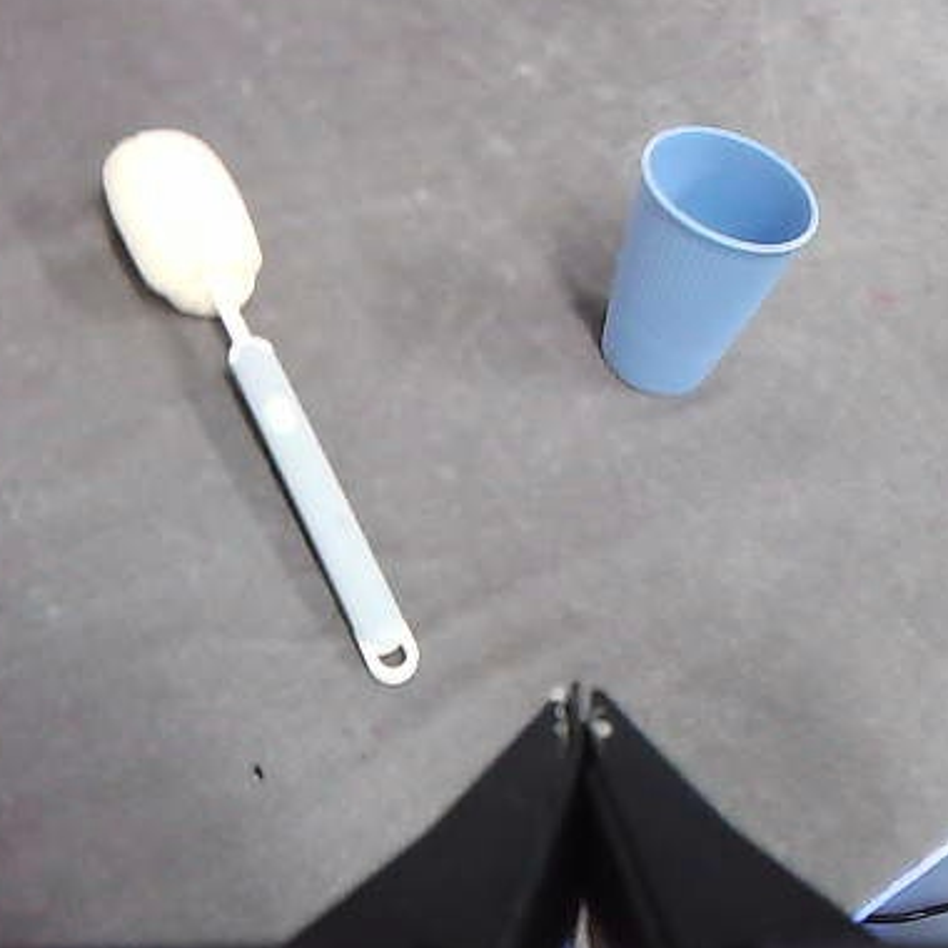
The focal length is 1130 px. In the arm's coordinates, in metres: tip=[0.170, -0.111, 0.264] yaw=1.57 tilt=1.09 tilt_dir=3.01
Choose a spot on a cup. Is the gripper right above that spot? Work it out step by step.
Cup: at (697, 238)
Going straight down, the gripper lands: below the image
Gap right in the image ≈ 0.091 m
Gap up in the image ≈ 0.330 m
Image right, in the arm's axes = (cos(yaw), sin(yaw)) = (cos(1.57), sin(1.57)) = (0.001, 1.000)
Image up, in the arm's axes = (-sin(yaw), cos(yaw)) = (-1.000, 0.001)
Move = gap right · image right + gap up · image up = 0.091 · (0.001, 1.000) + 0.330 · (-1.000, 0.001) = (-0.330, 0.091) m
Goal = tip + move = (0.170, -0.111) + (-0.330, 0.091) = (-0.160, -0.020) m
Length of the move = √((-0.330)² + 0.091²) = 0.342 m
Lined up (within 0.02 m)? 0.342 ≥ 0.02, so no
